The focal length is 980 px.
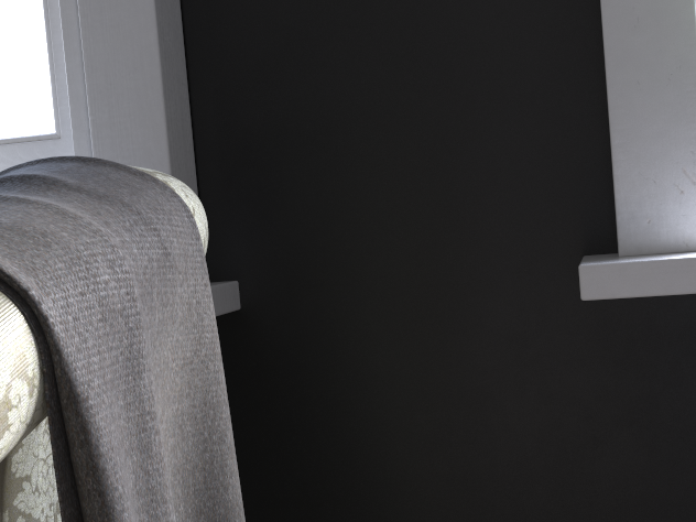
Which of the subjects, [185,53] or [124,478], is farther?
[185,53]

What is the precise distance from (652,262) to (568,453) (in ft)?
1.81

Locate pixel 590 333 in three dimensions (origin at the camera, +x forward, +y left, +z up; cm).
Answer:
(206, -52, -15)

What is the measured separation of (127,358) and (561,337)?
1284mm

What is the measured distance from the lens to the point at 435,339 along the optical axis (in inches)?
84.7

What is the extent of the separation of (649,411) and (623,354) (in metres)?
0.13

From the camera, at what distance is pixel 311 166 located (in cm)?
220

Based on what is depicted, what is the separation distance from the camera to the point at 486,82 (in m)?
2.09

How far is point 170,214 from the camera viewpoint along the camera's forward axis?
1.19 meters

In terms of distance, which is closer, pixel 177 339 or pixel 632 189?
pixel 177 339

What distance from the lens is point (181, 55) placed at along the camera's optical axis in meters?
2.24

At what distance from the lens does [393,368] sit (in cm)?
218

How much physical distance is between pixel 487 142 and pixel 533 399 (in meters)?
0.57

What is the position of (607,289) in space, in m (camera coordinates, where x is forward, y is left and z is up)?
(1.76, -0.47, -0.05)

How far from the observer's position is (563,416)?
82.1 inches

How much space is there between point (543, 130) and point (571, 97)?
9 cm

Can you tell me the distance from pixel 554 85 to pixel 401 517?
1.01 meters

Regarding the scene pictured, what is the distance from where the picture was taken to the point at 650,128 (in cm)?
187

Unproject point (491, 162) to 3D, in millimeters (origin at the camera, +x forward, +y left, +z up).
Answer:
(2095, -311, 213)

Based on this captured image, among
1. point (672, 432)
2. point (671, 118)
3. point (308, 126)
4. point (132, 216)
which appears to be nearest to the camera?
point (132, 216)

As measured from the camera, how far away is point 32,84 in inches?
92.0

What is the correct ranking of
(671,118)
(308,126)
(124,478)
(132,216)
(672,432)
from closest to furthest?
1. (124,478)
2. (132,216)
3. (671,118)
4. (672,432)
5. (308,126)

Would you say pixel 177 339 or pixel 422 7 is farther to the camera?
pixel 422 7
